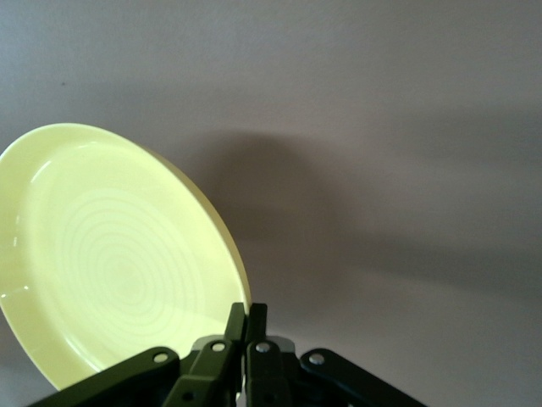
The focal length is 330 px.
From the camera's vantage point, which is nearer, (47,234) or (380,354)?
(47,234)

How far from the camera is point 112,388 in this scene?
0.10 metres

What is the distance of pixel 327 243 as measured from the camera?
0.27 m

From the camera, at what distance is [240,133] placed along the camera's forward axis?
259mm

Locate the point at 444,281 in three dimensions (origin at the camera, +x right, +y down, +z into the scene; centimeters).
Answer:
(13.2, 5.9, 25.1)

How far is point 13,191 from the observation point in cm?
19.5

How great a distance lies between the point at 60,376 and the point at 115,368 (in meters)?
0.15

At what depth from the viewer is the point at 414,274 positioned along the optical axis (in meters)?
0.26

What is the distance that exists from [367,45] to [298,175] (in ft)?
0.33

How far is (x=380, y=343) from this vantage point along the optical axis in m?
0.29

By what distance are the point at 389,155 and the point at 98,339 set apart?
238mm

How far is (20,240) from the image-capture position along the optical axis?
21.3 cm

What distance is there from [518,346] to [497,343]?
1.4 centimetres

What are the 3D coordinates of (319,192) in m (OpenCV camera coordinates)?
(0.036, -0.009, 0.257)

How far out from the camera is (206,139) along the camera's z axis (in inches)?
10.64

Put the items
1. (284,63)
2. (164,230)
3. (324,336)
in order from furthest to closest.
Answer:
1. (324,336)
2. (284,63)
3. (164,230)

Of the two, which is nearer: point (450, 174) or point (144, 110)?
point (450, 174)

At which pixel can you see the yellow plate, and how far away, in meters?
[109,249], 0.199 meters
